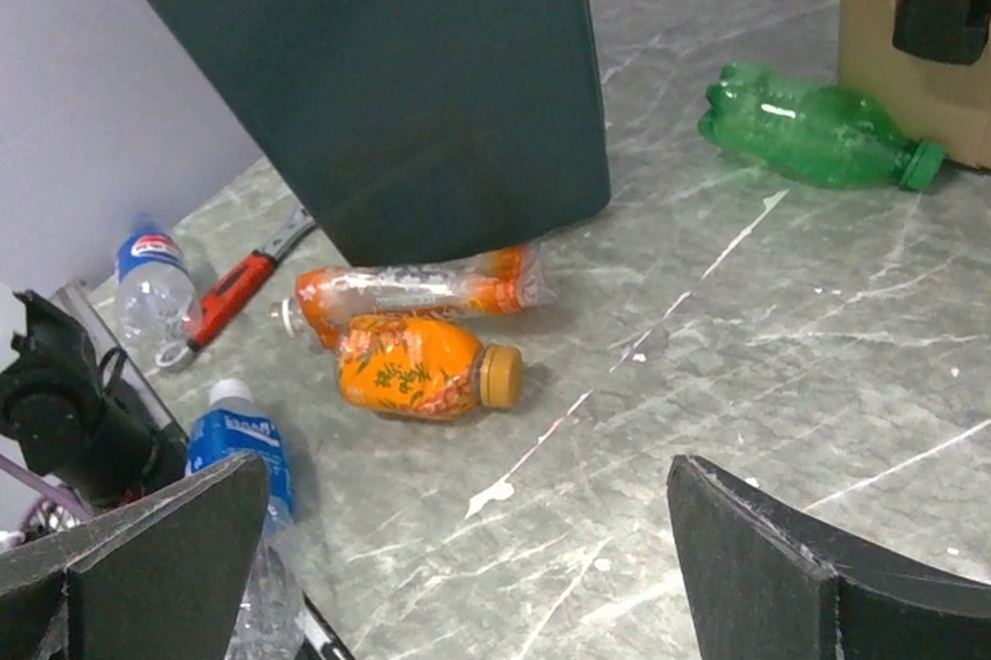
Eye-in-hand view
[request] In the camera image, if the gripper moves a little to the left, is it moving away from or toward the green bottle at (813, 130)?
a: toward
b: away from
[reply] b: away from
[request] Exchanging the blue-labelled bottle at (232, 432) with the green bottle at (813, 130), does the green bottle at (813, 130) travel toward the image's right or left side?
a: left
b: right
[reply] a: left
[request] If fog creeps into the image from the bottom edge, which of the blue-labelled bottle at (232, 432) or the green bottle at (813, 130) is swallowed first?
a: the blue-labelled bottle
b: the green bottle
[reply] a: the blue-labelled bottle
